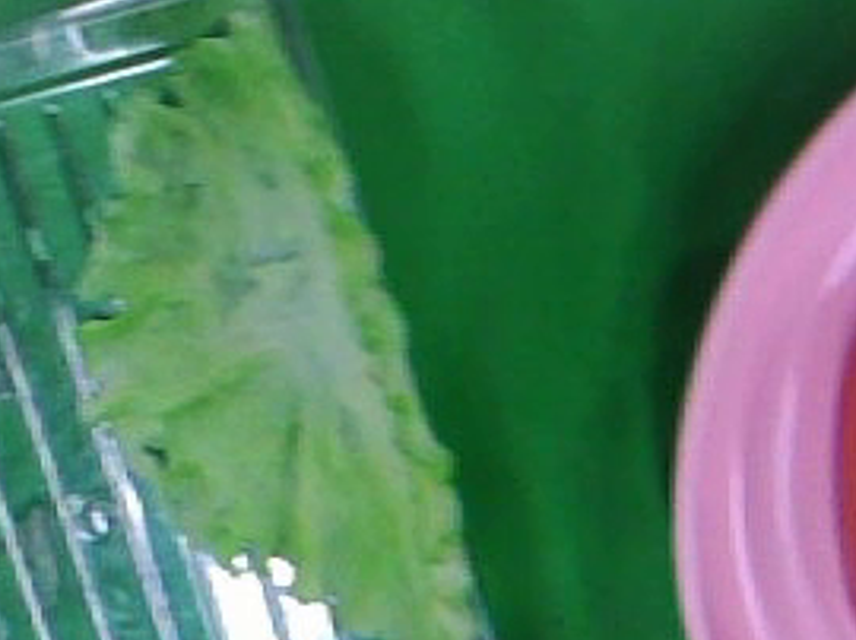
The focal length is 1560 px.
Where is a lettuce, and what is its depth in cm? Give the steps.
Position in the image: (248, 337)
Edge pixels: (147, 83), (327, 600)
Apparent size = √((327 − 147)² + (600 − 83)²) = 547 px
Real size ≈ 10.3 cm
Distance = focal length × real size / apparent size = 1560 × 10.3 / 547 = 29.4 cm
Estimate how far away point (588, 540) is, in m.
0.306
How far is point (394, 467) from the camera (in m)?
0.253
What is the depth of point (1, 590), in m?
0.303
